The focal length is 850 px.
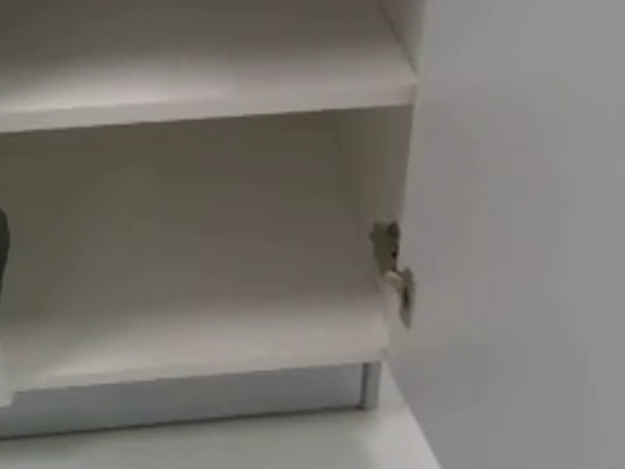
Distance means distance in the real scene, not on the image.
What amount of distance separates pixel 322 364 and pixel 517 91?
0.386 meters

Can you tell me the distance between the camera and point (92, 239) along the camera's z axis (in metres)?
0.897

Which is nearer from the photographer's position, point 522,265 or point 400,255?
point 522,265

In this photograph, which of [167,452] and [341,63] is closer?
[341,63]

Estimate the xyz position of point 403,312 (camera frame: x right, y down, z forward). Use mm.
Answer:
(77, 69, 749)

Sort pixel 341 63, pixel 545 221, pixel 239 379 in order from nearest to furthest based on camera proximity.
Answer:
1. pixel 545 221
2. pixel 341 63
3. pixel 239 379

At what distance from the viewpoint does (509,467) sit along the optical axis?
59.3cm

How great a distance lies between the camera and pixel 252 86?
64.2 cm

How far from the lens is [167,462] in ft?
2.798

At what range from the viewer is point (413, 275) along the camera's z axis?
718 mm

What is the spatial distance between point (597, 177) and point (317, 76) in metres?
0.279

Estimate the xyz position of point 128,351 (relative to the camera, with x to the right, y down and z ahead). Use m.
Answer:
(-0.177, 0.112, 0.799)

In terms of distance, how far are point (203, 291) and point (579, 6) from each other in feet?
1.703

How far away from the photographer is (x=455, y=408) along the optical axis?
67.3cm

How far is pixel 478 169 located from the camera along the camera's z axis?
570 mm

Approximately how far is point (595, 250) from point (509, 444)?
0.645 feet

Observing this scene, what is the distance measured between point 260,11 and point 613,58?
0.401 metres

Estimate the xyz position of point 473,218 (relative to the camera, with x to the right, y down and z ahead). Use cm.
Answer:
(10.9, -1.0, 59.0)

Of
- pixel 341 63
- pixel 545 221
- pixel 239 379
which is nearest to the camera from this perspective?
pixel 545 221

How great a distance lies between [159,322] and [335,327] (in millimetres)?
173

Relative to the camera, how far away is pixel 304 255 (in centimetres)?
88.7

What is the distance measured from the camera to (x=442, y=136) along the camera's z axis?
2.036ft

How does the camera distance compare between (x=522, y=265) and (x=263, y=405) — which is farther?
(x=263, y=405)
